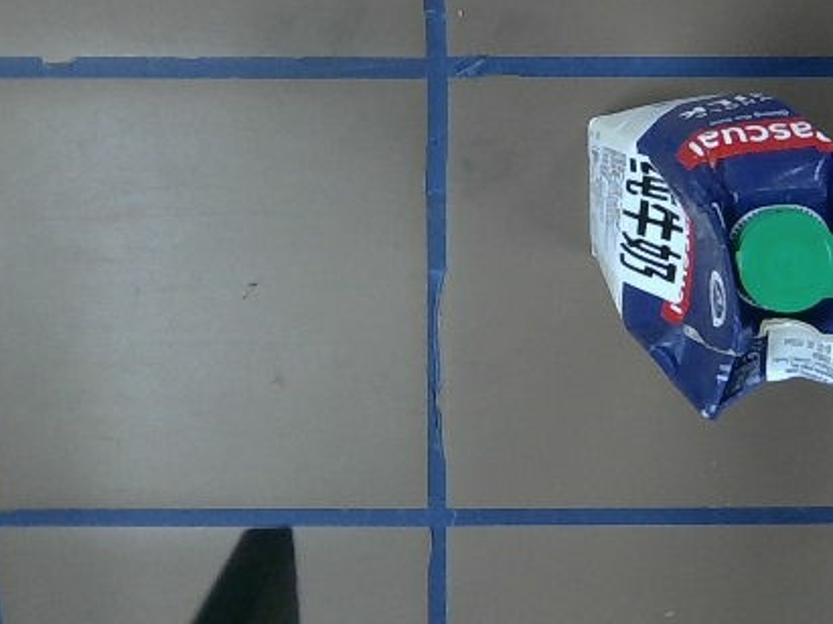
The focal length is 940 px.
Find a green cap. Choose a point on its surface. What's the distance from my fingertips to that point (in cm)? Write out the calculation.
Where the fingertips would meet: at (578, 548), depth ≈ 16.0 cm
Green cap: at (793, 264), depth ≈ 28.2 cm
Ahead = object depth − fingertip depth = 28.2 − 16.0 = 12.2 cm
Right of the fingertips ≈ 7.3 cm
Down from the fingertips ≈ -4.0 cm
Distance = √(ahead² + right² + down²) = √(12.2² + 7.3² + (-4.0)²) = 14.8 cm
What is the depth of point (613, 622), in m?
0.519
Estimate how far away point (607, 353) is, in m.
0.487
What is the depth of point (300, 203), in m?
0.468
